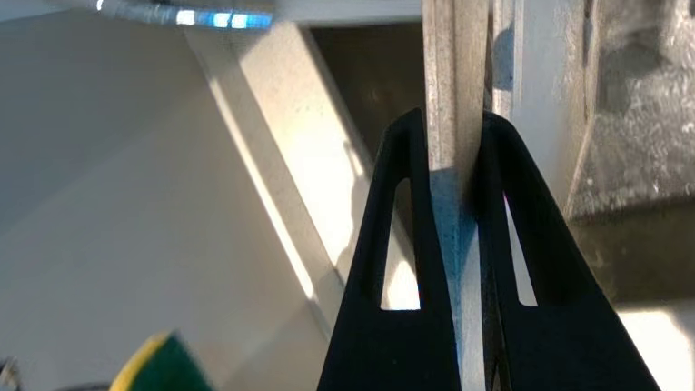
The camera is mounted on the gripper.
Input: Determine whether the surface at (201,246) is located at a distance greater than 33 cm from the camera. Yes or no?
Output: Yes.
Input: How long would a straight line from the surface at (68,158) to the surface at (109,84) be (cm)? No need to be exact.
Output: ~12 cm.
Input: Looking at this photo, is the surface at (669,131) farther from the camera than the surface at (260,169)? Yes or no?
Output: No.
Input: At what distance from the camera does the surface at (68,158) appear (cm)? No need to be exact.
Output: ~72 cm.
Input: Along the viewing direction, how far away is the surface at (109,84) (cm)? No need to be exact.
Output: ~77 cm.
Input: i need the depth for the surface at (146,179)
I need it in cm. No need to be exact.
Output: ~76 cm.
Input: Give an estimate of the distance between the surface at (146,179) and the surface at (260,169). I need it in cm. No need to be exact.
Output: ~15 cm.
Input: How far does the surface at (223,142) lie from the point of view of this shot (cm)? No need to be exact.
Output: ~84 cm.
